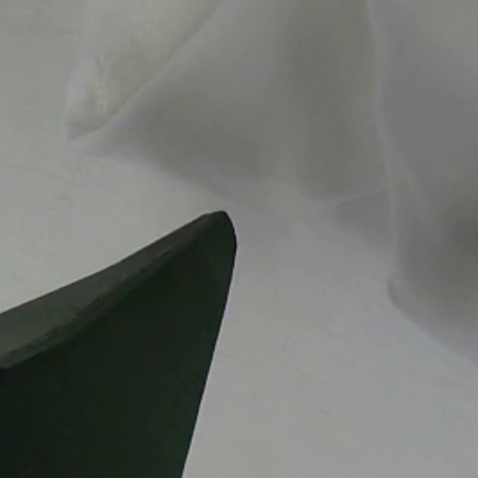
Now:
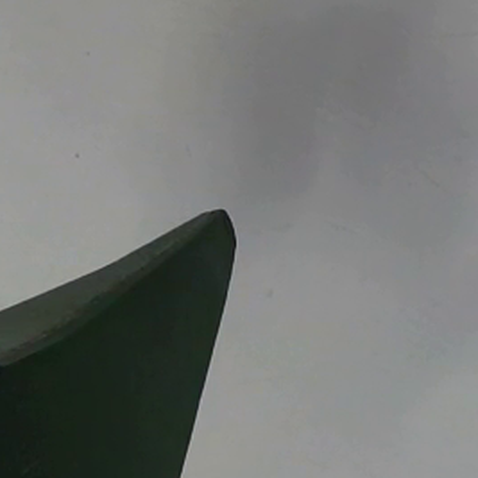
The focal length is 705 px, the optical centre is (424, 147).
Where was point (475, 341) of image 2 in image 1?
[370, 448]
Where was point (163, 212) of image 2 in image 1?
hidden
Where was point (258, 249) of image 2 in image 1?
hidden
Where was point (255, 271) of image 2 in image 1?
hidden
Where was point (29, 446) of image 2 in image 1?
on the gripper
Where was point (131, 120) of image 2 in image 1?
[7, 277]
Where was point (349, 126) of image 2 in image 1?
hidden
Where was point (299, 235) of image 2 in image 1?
hidden
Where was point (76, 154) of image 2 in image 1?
out of view
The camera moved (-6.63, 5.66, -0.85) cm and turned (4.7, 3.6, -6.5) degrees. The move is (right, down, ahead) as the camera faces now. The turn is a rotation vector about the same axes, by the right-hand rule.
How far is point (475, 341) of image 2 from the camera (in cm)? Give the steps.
Match in image 1: (370, 448)
Lens distortion: small
Without the rotation = (370, 448) rotated by (-4.7, -3.6, 6.5) degrees = (283, 511)
Parallax in x = 283 - 475 = -192 px
Pixels from centre = 283 - 424 = -141 px
Depth = (focal length · move right - pixels from centre · move ahead) / parallax = (705 · (-6.63) - (-141) · (-0.85)) / (-192) = (-4674.15 - 119.85) / (-192) = -4794 / (-192) = 25.0 cm
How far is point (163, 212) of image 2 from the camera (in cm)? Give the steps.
Match in image 1: hidden, so can't triangulate
Depth by eye ≈ 25.0 cm
